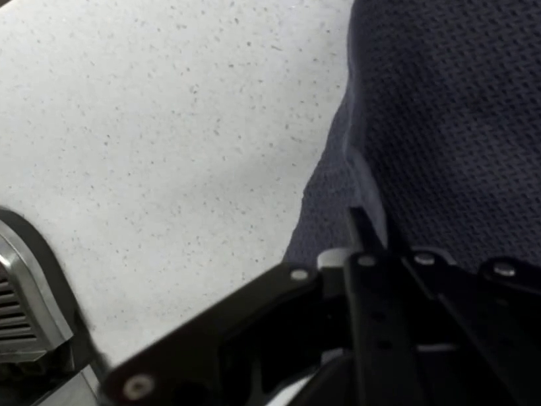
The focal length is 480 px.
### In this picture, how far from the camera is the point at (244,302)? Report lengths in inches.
4.3 in.

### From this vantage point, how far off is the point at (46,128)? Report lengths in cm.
36.4 cm.

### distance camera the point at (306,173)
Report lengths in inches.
11.0 in.

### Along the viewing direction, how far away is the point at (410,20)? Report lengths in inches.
8.1 in.

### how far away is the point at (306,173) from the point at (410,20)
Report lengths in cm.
10.3 cm.

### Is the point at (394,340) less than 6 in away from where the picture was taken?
Yes.

